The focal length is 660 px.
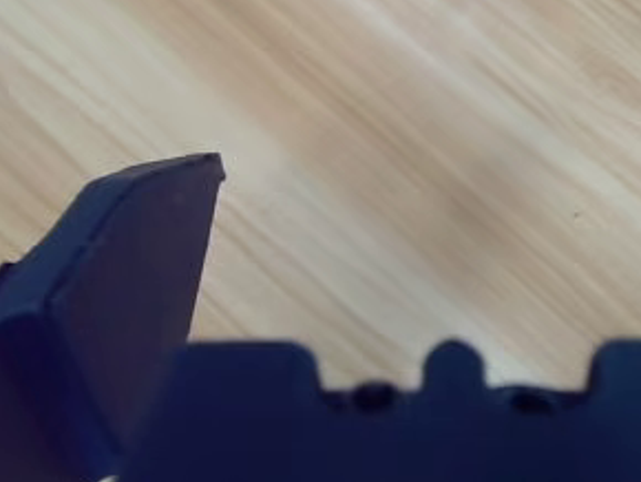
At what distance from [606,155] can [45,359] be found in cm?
29.9

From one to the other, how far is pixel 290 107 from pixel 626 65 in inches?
7.05

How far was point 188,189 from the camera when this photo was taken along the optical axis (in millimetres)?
114

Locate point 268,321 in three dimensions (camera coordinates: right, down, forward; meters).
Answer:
(-0.023, 0.037, 0.323)

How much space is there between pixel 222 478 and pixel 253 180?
287mm

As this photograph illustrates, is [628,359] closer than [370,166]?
Yes

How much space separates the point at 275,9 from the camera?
0.344 m

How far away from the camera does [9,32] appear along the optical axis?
354mm

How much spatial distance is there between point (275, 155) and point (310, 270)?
6.0 centimetres

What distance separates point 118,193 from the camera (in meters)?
0.097

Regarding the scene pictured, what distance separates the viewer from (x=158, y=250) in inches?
4.12

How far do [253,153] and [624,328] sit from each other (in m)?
0.203

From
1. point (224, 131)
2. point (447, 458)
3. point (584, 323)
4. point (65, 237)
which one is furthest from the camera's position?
point (224, 131)

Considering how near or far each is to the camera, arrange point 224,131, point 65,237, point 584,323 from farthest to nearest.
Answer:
point 224,131, point 584,323, point 65,237

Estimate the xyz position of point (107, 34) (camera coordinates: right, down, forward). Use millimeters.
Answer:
(-106, -104, 350)

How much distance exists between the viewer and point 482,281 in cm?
31.5

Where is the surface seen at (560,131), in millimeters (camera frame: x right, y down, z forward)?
(123, -56, 321)

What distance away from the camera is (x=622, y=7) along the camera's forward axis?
1.074 ft

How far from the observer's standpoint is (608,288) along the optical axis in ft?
1.012

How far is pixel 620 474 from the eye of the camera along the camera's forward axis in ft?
0.147

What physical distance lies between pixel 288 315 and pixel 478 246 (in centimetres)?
9.7

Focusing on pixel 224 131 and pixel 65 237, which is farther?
pixel 224 131

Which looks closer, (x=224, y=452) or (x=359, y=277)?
(x=224, y=452)
